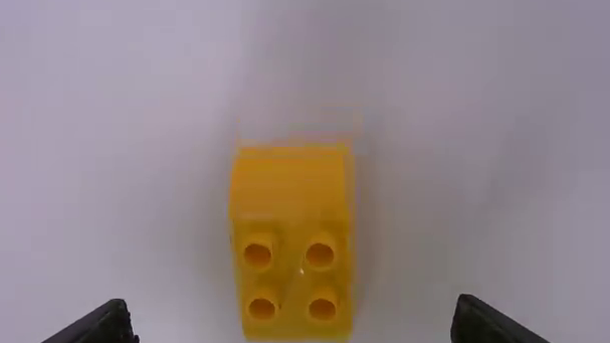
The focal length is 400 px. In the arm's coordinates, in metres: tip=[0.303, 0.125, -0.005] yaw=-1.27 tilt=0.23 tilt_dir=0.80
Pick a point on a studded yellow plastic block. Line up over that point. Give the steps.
Studded yellow plastic block: at (293, 201)
Going straight down, the gripper lands at: (296, 300)
Gap right in the picture ≈ -0.001 m
Gap up in the picture ≈ 0.027 m
Picture right, in the arm's axes = (cos(yaw), sin(yaw)) = (cos(-1.27), sin(-1.27)) = (0.296, -0.955)
Picture up, in the arm's axes = (-sin(yaw), cos(yaw)) = (0.955, 0.296)
Move = gap right × picture right + gap up × picture up = -0.001 × (0.296, -0.955) + 0.027 × (0.955, 0.296) = (0.025, 0.009) m
New position = tip + move = (0.303, 0.125) + (0.025, 0.009) = (0.328, 0.134) m
Distance to move = √(0.025² + 0.009²) = 0.027 m
Lined up already (within 0.02 m)? 0.027 ≥ 0.02, so no
